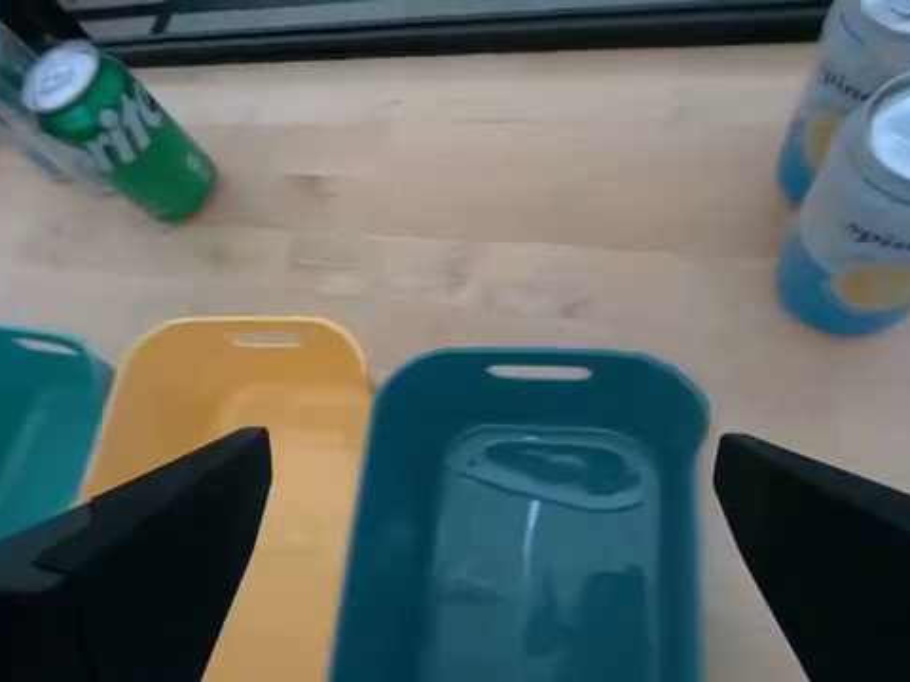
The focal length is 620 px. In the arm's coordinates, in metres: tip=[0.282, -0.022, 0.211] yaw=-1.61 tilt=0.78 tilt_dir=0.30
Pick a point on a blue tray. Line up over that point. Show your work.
Blue tray: at (522, 512)
Going straight down, the gripper lands at: (596, 535)
Error right in the picture ~ -0.037 m
Error up in the picture ~ 0.013 m
Picture right, in the arm's axes = (cos(yaw), sin(yaw)) = (cos(-1.61), sin(-1.61)) = (-0.039, -0.999)
Picture up, in the arm's axes = (-sin(yaw), cos(yaw)) = (0.999, -0.039)
Move = error right * picture right + error up * picture up = -0.037 * (-0.039, -0.999) + 0.013 * (0.999, -0.039) = (0.014, 0.036) m
New position = tip + move = (0.282, -0.022) + (0.014, 0.036) = (0.296, 0.014) m
Distance to move = sqrt(0.014**2 + 0.036**2) = 0.039 m
Lined up already (within 0.02 m)? 0.039 >= 0.02, so no
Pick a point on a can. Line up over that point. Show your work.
Can: at (884, 218)
Going straight down, the gripper lands at: (596, 535)
Error right in the picture ~ 0.124 m
Error up in the picture ~ 0.108 m
Picture right, in the arm's axes = (cos(yaw), sin(yaw)) = (cos(-1.61), sin(-1.61)) = (-0.039, -0.999)
Picture up, in the arm's axes = (-sin(yaw), cos(yaw)) = (0.999, -0.039)
Move = error right * picture right + error up * picture up = 0.124 * (-0.039, -0.999) + 0.108 * (0.999, -0.039) = (0.103, -0.128) m
New position = tip + move = (0.282, -0.022) + (0.103, -0.128) = (0.385, -0.150) m
Distance to move = sqrt(0.103**2 + (-0.128)**2) = 0.164 m
Lined up already (within 0.02 m)? 0.164 >= 0.02, so no
